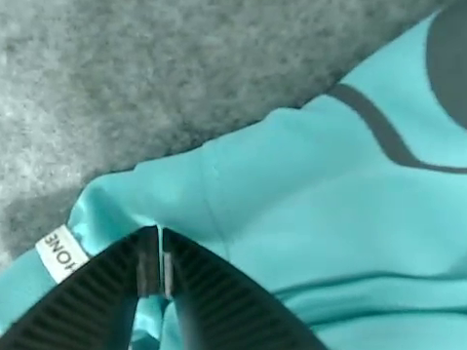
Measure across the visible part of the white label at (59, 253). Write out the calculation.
Actual span ≈ 1.1 cm
Edge pixels: (44, 264), (77, 242)
Apparent span = √((77 − 44)² + (264 − 242)²) = 40 px
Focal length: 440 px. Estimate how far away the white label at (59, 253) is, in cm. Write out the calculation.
Depth = focal length × actual span / apparent span = 440 × 1.1 / 40 = 12.1 cm
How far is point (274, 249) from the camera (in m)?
0.12
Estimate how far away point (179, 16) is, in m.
0.11
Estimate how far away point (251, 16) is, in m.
0.11
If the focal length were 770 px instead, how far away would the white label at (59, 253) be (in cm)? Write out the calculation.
Depth = focal length × actual span / apparent span = 770 × 1.1 / 40 = 21.2 cm
